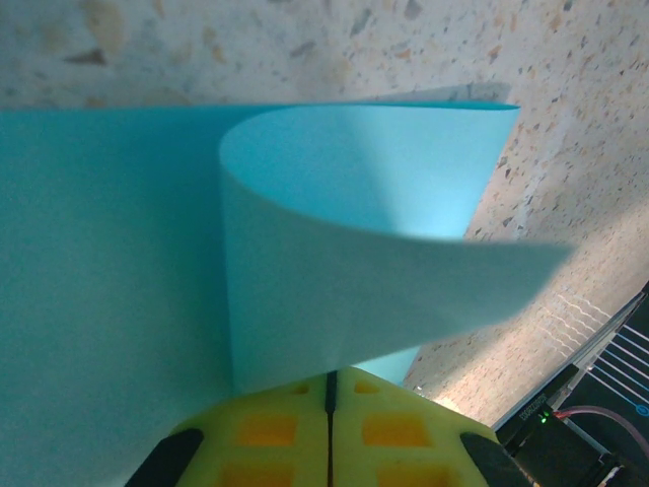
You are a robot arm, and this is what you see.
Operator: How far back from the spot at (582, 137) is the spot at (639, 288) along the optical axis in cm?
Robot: Just about 36.7 cm.
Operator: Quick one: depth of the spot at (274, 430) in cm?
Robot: Somewhere near 6.4 cm.
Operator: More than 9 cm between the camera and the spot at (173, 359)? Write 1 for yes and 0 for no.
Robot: 0
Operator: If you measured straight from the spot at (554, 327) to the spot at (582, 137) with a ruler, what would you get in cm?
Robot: About 17.6 cm apart.
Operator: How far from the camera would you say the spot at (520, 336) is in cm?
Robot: Depth: 20.4 cm.
